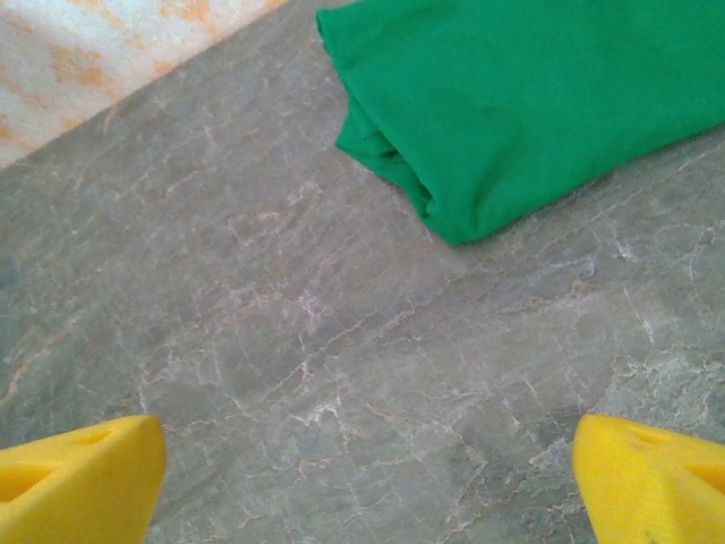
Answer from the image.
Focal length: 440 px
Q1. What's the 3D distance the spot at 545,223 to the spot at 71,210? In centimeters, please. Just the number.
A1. 44.0

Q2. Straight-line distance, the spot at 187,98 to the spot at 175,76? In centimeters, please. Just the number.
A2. 4.3

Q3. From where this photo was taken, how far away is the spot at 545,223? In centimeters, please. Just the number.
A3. 24.9

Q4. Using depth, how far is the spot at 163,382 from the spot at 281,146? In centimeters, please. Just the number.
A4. 19.9

